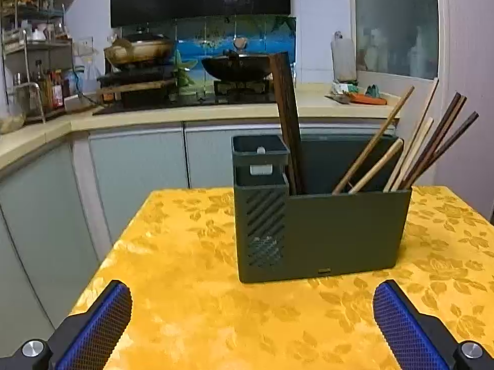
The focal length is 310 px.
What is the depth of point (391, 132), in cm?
103.9
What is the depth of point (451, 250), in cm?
40.4
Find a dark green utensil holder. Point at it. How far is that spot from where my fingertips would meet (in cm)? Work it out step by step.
Where the fingertips would meet: at (249, 281), depth ≈ 13.1 cm
Dark green utensil holder: at (319, 232), depth ≈ 34.8 cm
Forward = object depth - fingertip depth = 34.8 - 13.1 = 21.7 cm
Right of the fingertips ≈ 7.9 cm
Down from the fingertips ≈ 0.2 cm
Total distance = √(forward² + right² + down²) = √(21.7² + 7.9² + 0.2²) = 23.1 cm
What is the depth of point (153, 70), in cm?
106.6
